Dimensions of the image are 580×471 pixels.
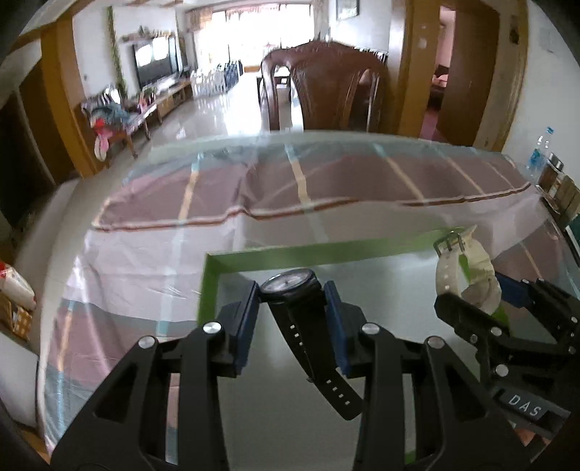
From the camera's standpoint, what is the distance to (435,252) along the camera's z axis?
224mm

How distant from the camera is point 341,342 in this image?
0.076m

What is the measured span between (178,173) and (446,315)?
469 mm

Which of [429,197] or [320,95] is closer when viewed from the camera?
[429,197]

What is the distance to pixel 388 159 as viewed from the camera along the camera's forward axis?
1.388 feet

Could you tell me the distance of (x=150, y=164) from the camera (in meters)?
0.439

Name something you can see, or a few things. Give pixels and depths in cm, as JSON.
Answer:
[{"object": "striped tablecloth", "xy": [326, 181], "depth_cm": 36.8}, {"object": "wooden chair", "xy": [326, 91], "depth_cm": 67.2}, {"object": "black watch", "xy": [290, 286], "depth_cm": 11.1}]

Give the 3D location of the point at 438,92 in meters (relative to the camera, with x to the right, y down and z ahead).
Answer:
(2.298, -2.134, 2.391)

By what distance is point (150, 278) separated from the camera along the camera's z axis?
24.8 cm

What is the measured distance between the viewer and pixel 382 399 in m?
0.043

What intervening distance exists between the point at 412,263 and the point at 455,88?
323.5 centimetres

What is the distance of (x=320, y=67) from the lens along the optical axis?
61.8 cm

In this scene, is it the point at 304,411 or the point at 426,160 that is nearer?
the point at 304,411

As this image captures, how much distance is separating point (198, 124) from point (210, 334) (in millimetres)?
3214

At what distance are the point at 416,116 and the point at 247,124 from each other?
6.476 ft

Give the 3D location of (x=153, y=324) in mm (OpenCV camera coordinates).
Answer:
(-161, 111, 208)

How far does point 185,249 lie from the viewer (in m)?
0.280

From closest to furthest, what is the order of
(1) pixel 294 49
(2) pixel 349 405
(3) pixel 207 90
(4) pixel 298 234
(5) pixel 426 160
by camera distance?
(2) pixel 349 405 → (4) pixel 298 234 → (5) pixel 426 160 → (1) pixel 294 49 → (3) pixel 207 90
